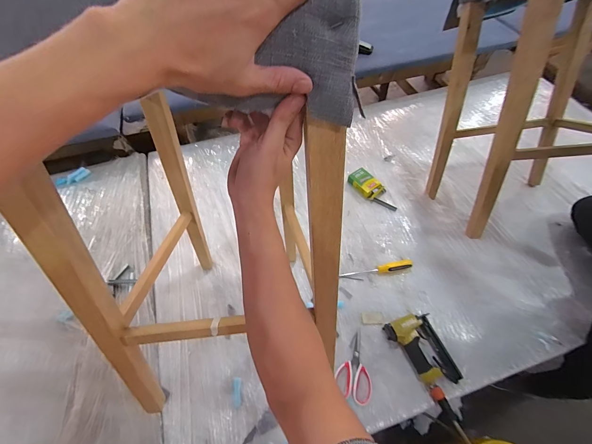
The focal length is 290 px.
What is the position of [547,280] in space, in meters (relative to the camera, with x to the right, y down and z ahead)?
(0.801, 0.187, 0.910)

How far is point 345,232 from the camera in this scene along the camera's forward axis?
1022mm

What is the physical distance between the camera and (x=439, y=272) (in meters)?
0.930

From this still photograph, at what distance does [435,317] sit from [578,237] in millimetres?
592

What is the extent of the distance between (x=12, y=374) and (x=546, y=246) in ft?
5.535

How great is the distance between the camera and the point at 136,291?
535 millimetres

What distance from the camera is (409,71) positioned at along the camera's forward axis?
1.514 m

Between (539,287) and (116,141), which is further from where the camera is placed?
(116,141)

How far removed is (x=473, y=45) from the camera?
2.834ft

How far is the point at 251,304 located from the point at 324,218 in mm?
137

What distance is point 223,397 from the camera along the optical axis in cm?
74.8

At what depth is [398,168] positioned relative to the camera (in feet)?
3.848

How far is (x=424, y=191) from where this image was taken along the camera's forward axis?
1085mm

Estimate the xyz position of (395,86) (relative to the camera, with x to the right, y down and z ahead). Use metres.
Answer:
(0.798, -1.094, 2.302)

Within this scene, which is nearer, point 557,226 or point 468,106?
point 557,226

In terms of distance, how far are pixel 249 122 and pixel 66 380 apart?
891mm

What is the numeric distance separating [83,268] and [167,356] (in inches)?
20.27

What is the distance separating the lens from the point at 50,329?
32.85 inches

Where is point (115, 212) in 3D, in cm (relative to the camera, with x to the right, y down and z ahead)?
(-66.2, -3.4, 105.1)

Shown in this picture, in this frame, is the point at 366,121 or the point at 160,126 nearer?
the point at 160,126

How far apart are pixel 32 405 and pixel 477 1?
1611 mm

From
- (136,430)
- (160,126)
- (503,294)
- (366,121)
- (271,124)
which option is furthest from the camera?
(366,121)

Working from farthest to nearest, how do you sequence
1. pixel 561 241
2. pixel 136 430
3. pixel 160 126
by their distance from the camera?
pixel 561 241, pixel 136 430, pixel 160 126
